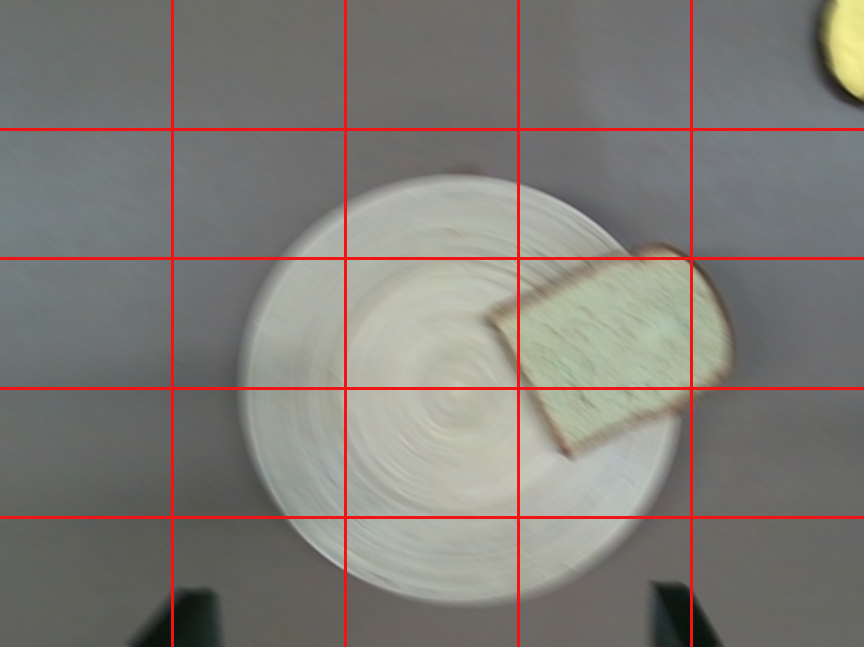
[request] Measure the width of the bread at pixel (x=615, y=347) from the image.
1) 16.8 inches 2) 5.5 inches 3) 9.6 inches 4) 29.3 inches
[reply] 2) 5.5 inches
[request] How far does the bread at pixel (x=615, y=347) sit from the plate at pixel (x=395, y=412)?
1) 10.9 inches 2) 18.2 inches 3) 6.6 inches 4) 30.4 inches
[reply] 3) 6.6 inches
